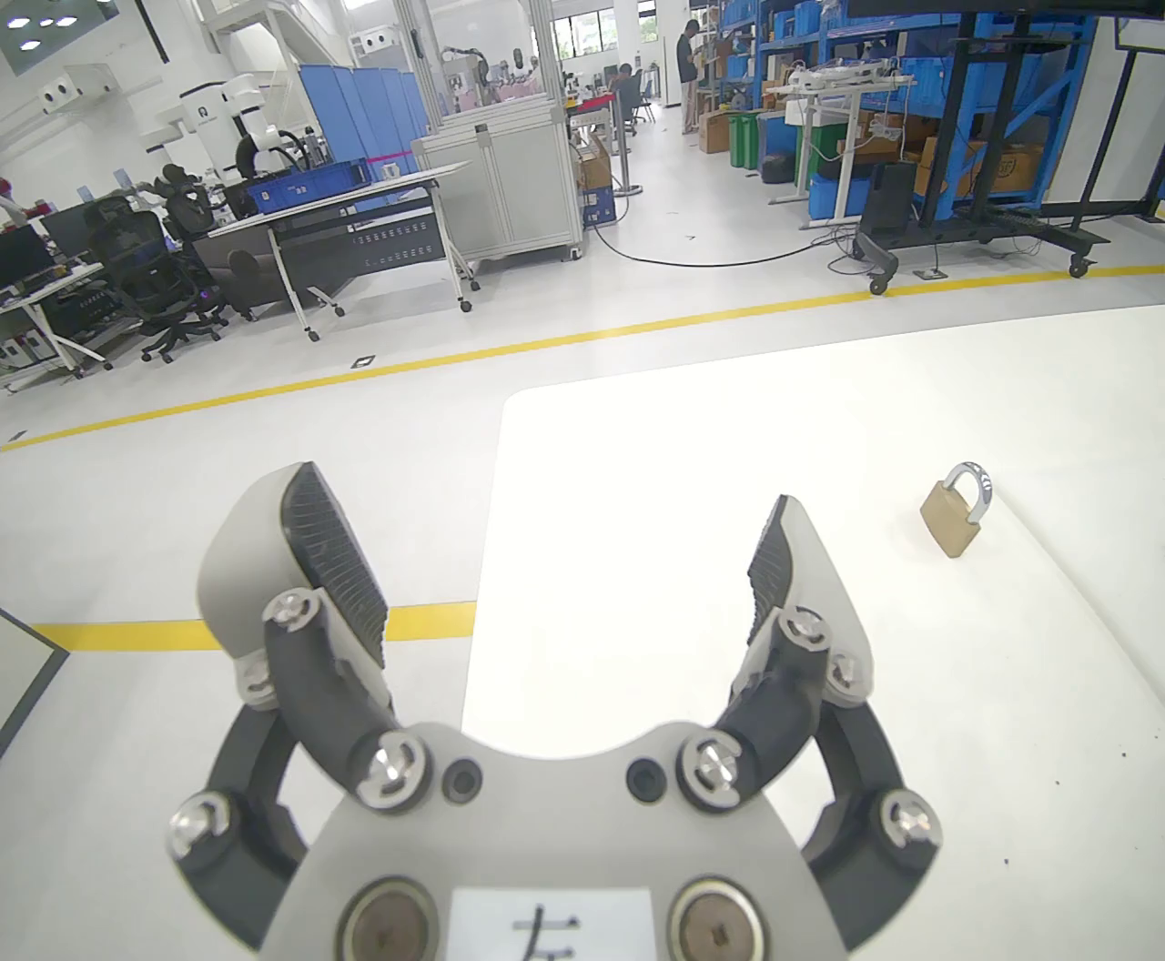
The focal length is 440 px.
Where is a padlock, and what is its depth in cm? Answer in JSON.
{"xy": [951, 530], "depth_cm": 28.8}
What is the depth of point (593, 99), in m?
3.730
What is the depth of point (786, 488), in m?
0.359
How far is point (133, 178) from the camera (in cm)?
325.8
